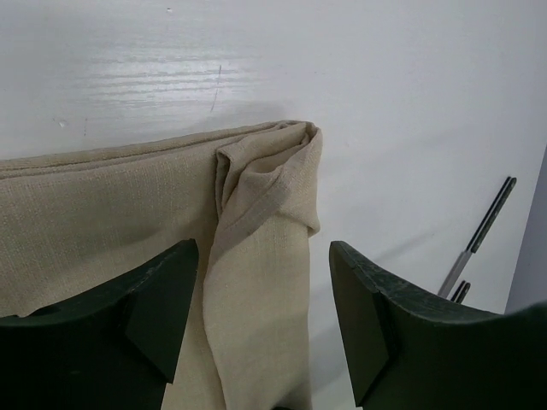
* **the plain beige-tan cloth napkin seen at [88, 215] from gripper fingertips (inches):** 3
